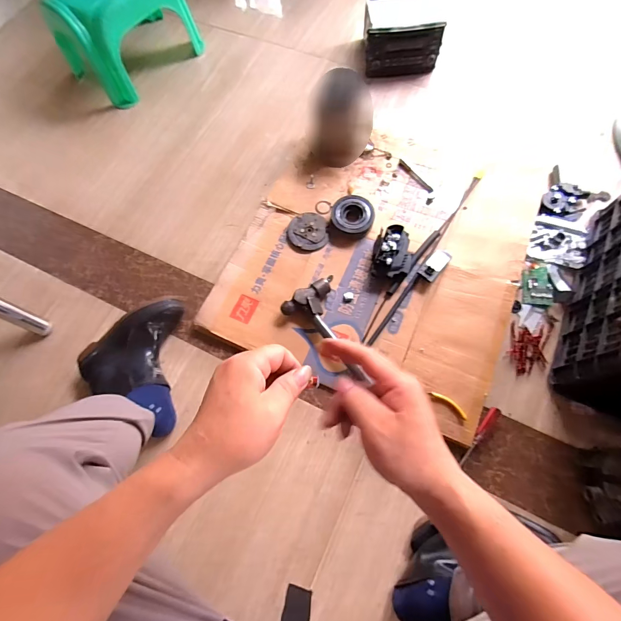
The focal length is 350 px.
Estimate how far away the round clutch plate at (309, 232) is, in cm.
87.8
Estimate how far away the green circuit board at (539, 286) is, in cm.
80.9
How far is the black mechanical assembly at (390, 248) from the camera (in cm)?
81.2
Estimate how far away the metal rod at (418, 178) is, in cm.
93.0
